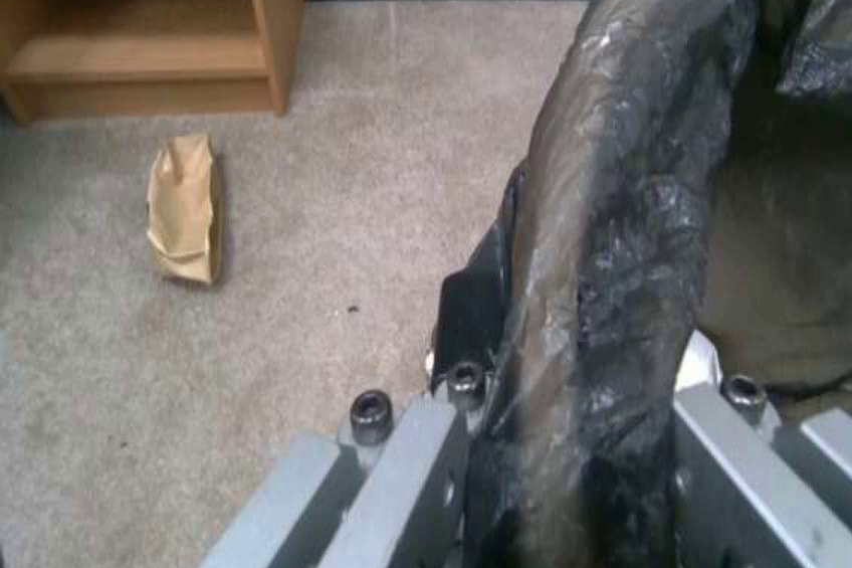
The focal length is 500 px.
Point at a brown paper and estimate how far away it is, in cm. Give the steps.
Location: (184, 207)
Edge pixels: (184, 136), (184, 279)
Size in pixels = 279 - 136 = 143 px
Actual size ~ 19.4 cm
Distance from the camera = focal length * actual size / size in pixels = 500 * 19.4 / 143 = 67.8 cm
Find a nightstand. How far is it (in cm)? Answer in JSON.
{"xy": [150, 61], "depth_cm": 81.3}
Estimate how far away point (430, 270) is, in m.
0.711
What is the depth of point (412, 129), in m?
0.887
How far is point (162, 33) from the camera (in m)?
0.860
